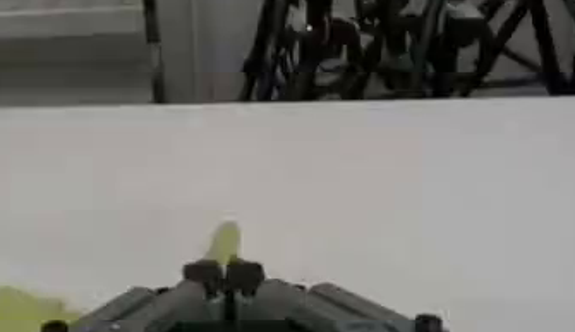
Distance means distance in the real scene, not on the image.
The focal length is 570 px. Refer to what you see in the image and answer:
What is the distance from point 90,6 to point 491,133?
0.682m

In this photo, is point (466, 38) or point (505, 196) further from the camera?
point (466, 38)

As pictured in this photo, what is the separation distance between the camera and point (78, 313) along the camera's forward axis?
248mm

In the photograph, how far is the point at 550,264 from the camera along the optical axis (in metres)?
0.290

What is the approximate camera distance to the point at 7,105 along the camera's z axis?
124.1cm

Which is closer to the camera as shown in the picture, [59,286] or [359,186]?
[59,286]

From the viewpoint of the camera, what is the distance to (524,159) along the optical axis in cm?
37.2

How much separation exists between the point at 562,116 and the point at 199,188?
0.262 metres

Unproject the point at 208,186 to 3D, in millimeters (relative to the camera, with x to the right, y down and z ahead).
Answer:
(-48, 12, 337)

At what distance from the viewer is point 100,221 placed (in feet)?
1.004

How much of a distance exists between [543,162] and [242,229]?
0.193 m

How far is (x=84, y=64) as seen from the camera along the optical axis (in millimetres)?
1218

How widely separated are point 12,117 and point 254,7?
0.992 metres

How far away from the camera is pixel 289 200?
32.9cm

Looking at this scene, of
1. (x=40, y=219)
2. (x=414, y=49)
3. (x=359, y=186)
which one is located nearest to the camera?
(x=40, y=219)

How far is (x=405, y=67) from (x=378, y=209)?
0.744 m

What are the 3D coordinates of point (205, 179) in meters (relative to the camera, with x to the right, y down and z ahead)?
(-0.051, 0.008, 0.344)

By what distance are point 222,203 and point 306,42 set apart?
24.54 inches

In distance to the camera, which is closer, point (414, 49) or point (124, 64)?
point (414, 49)

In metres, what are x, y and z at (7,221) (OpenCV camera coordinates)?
(-0.158, 0.031, 0.303)

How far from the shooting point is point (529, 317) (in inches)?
10.26

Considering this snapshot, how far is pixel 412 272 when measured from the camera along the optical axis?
0.922ft

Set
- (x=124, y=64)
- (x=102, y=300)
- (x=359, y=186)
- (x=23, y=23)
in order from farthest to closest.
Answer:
(x=124, y=64), (x=23, y=23), (x=359, y=186), (x=102, y=300)
